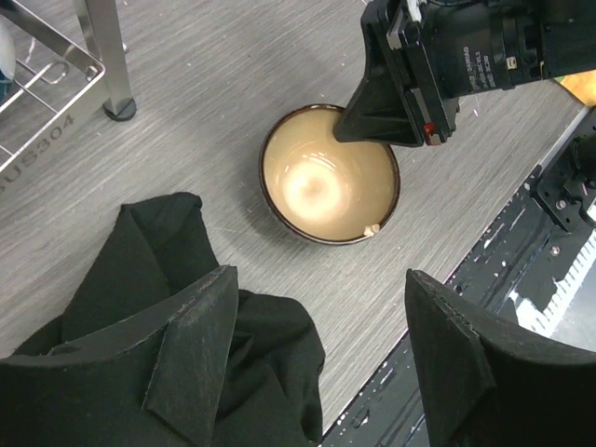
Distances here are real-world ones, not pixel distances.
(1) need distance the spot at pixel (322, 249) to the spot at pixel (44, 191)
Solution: ~21.4cm.
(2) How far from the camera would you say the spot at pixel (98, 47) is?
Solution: ~24.1cm.
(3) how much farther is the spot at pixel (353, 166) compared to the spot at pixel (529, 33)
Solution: ~13.7cm.
